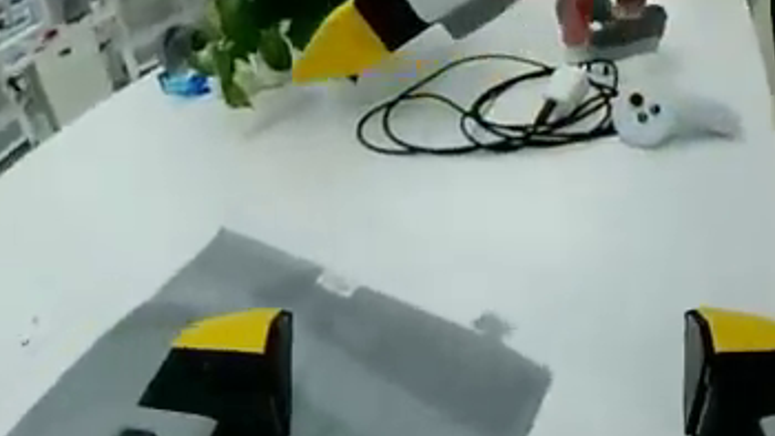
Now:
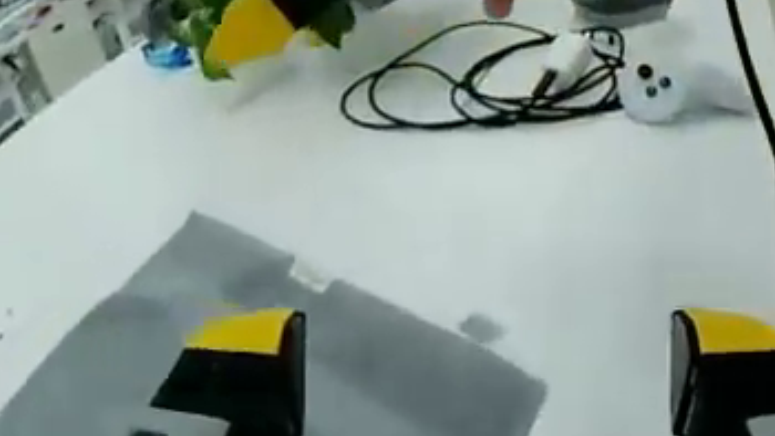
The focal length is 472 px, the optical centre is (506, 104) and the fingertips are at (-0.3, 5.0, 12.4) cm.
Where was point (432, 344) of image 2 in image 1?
[449, 339]
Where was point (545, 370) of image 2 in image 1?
[550, 359]
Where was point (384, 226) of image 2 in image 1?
[403, 240]
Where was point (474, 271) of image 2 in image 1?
[488, 278]
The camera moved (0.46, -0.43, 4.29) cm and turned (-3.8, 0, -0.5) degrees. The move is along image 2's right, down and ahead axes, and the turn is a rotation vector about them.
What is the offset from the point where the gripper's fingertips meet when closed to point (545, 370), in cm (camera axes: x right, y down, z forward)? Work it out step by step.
Same point in image 1: (550, 359)
Lens distortion: large, but it has little effect on this depth
Without the rotation = (550, 359) rotated by (3.8, 0, 0.5) degrees = (547, 320)
Disparity in y = 320 - 370 = -50 px
Pixels from centre = 320 - 104 = 216 px
Depth = (focal length * move down - pixels from centre * move ahead) / disparity = (472 * (-0.43) - 216 * 4.29) / (-50) = (-202.96 - 926.64) / (-50) = -1129.6 / (-50) = 22.6 cm
Right of the camera: about 2.1 cm
Down from the camera: about 14.4 cm
Offset = (right, down, depth) - fingertips = (2.1, 14.4, 22.6) - (-0.3, 5.0, 12.4) = (2.4, 9.4, 10.2) cm
Between the fingers? no
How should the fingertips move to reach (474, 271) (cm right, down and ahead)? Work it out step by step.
Same point in image 1: (488, 278)
Lens distortion: too large to triangulate
Depth by eye: about 30.1 cm
Right of the camera: about -2.1 cm
Down from the camera: about 11.1 cm
Offset = (right, down, depth) - fingertips = (-2.1, 11.1, 30.1) - (-0.3, 5.0, 12.4) = (-1.8, 6.1, 17.7) cm
Between the fingers? no
